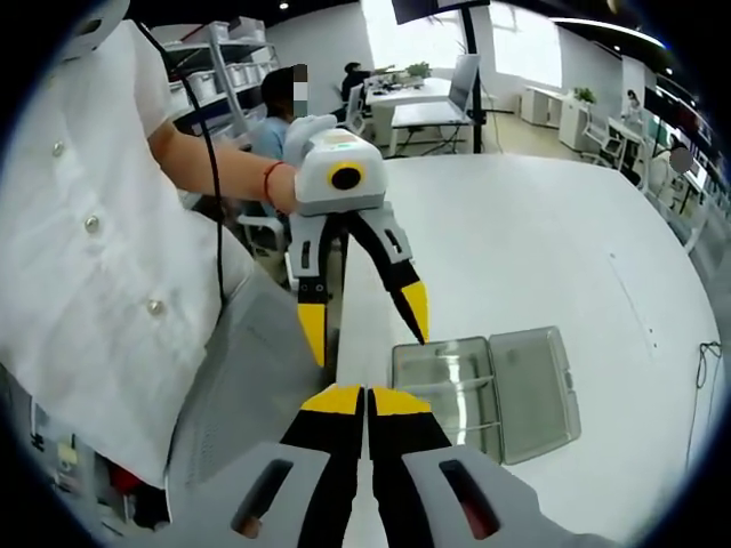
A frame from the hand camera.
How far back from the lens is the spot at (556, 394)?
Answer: about 20.5 cm
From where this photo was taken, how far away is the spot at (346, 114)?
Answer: about 196.7 cm
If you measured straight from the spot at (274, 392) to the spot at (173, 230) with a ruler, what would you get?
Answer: about 21.3 cm
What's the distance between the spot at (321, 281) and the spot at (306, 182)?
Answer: about 7.7 cm
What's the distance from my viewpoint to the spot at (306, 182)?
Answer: about 16.6 cm
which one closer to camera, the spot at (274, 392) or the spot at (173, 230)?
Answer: the spot at (173, 230)
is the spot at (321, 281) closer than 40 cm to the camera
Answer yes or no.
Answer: yes
